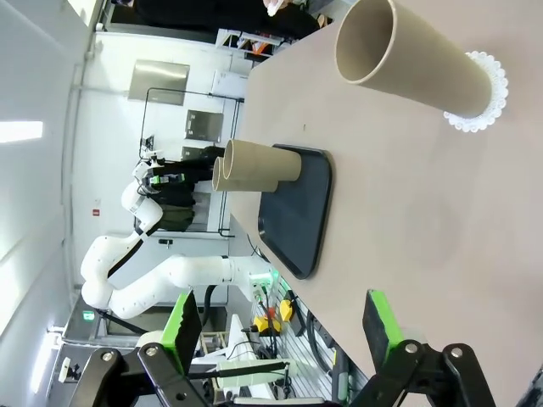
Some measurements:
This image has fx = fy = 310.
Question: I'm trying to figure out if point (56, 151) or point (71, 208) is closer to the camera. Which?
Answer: Point (56, 151).

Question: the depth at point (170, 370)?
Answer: It's roughly 0.09 m from the lens.

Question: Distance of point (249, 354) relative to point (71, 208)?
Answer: About 3.96 m apart.

